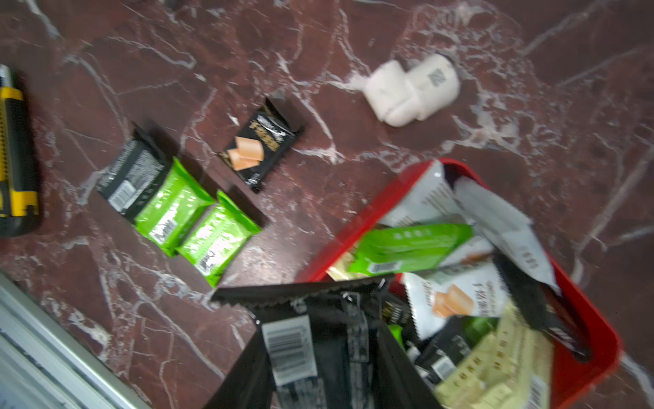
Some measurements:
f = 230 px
What's the depth to the white pipe fitting at x=412, y=92?
=> 0.176 m from the camera.
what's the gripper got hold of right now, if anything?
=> it looks to be holding a black packet with a white barcode label.
depth from camera for the surface at x=181, y=190
=> The depth is 0.221 m.
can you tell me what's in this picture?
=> it's a top-down view of a reddish-brown marbled surface with small wrapped packets, a red container full of more packets, a white elbow-shaped piece and a black and yellow tool at the edge.
How much greater is the camera distance to the surface at x=268, y=271 than to the barcode at x=291, y=350?
=> About 0.159 m further away.
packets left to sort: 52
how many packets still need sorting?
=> there are 52 packets left to sort.
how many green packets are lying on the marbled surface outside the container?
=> there are two.
